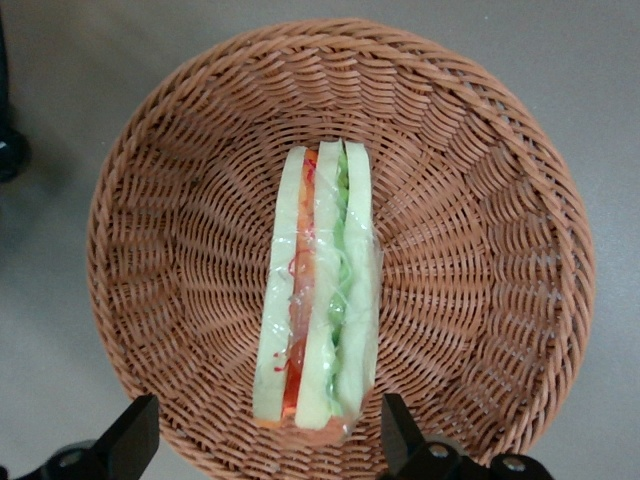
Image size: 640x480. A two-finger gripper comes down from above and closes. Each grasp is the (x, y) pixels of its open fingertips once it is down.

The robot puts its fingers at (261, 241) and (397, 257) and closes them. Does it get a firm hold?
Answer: Yes

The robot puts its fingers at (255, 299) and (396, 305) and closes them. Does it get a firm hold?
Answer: Yes

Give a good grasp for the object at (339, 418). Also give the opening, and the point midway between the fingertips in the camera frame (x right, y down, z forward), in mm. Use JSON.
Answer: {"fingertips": [[253, 277], [402, 280]], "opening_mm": 71, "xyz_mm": [1, 16, 182]}

